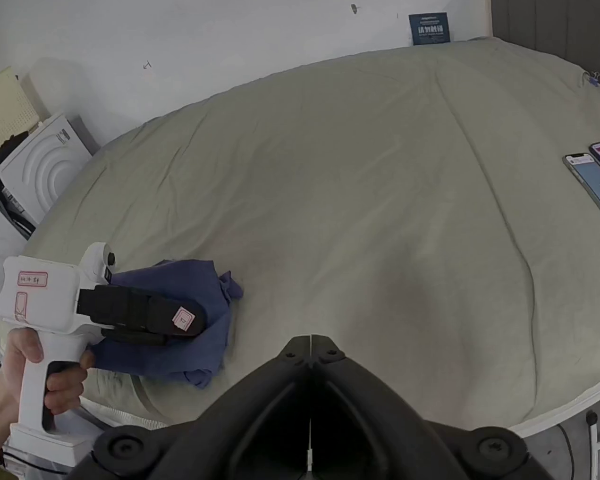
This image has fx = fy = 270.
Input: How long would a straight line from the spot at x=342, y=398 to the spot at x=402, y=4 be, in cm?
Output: About 125.1 cm
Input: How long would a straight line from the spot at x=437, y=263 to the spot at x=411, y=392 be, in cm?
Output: About 12.8 cm
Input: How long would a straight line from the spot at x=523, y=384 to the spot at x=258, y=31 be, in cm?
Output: About 126.8 cm
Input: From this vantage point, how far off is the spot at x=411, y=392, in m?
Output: About 0.184 m
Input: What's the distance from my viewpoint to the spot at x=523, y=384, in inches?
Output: About 5.9 in
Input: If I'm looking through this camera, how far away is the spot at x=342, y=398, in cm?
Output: About 6.9 cm
